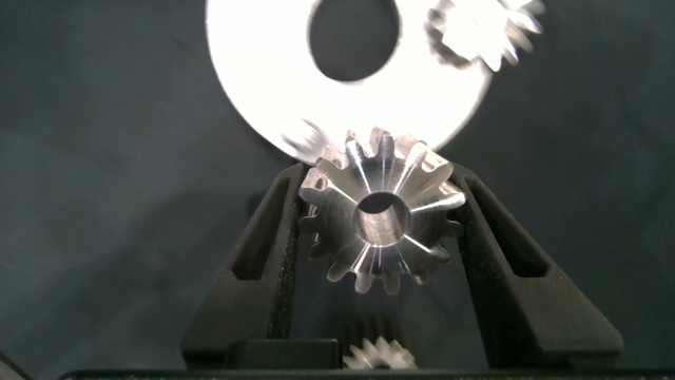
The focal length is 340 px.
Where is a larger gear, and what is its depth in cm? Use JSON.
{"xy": [375, 354], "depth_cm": 18.6}
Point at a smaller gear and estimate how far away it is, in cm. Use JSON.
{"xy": [382, 220], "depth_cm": 11.1}
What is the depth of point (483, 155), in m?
0.18
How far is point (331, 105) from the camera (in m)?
0.18
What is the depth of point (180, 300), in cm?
20.6
